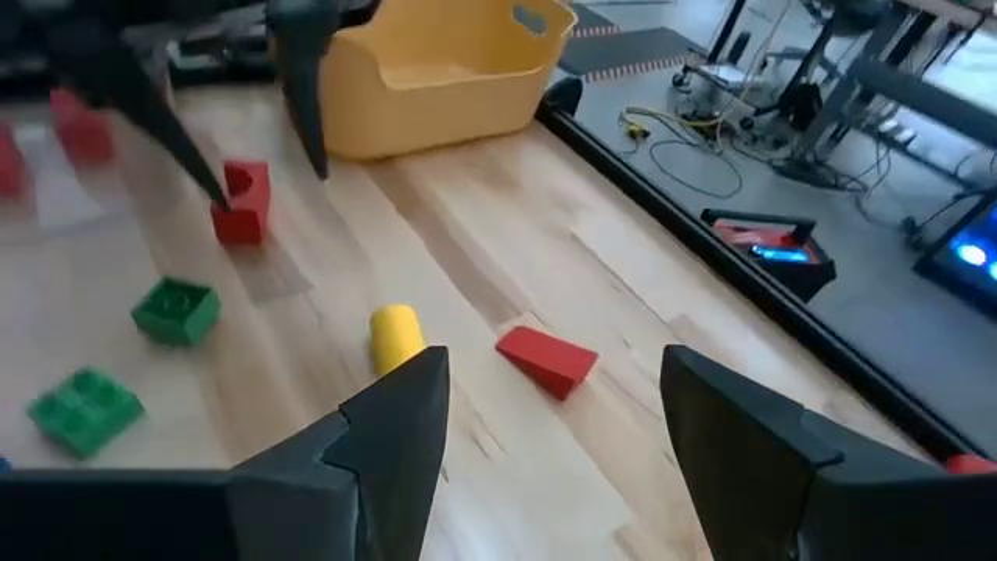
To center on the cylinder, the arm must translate left.
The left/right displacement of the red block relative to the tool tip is 8.3 inches to the left.
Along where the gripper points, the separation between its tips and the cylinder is 7.1 inches.
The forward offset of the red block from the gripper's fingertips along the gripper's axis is 11.2 inches.
